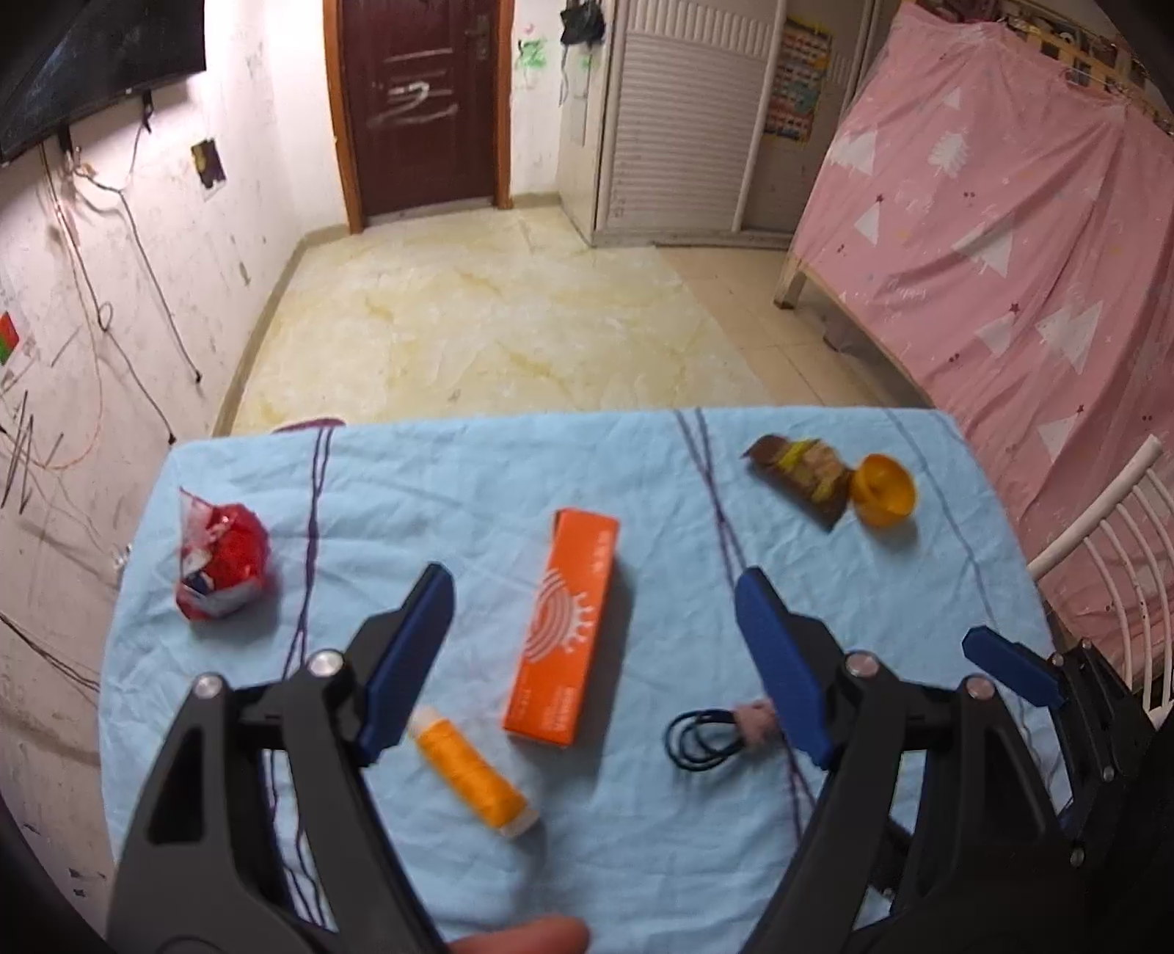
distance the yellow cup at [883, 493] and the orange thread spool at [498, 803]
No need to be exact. 10 inches
